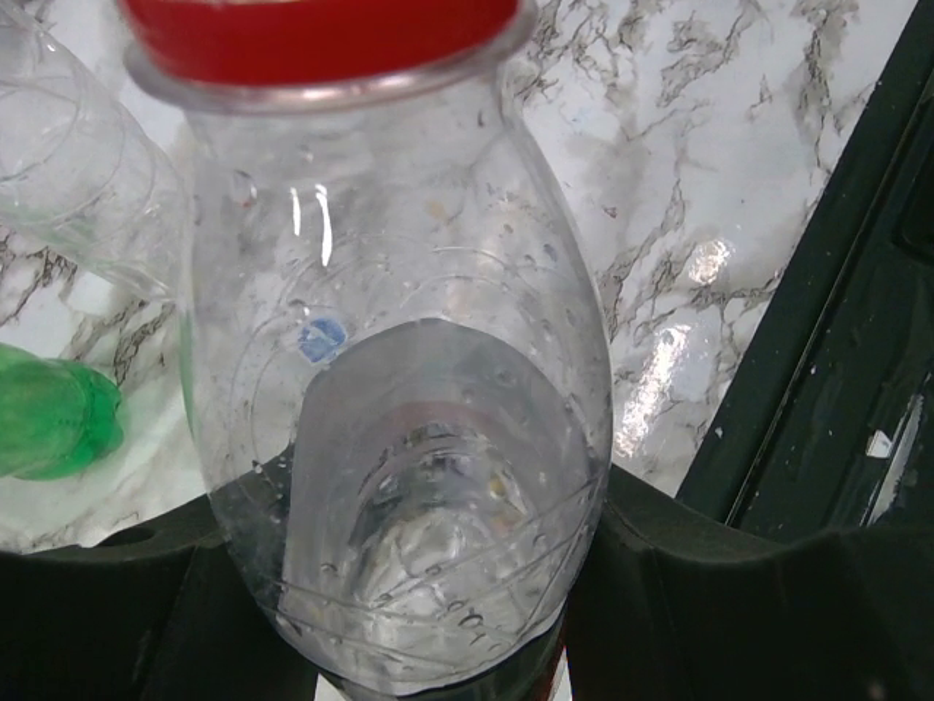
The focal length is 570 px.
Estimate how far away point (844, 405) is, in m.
0.33
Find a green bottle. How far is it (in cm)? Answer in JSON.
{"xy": [60, 424], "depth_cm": 25.7}
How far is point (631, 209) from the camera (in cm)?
34.6
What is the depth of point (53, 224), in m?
0.21
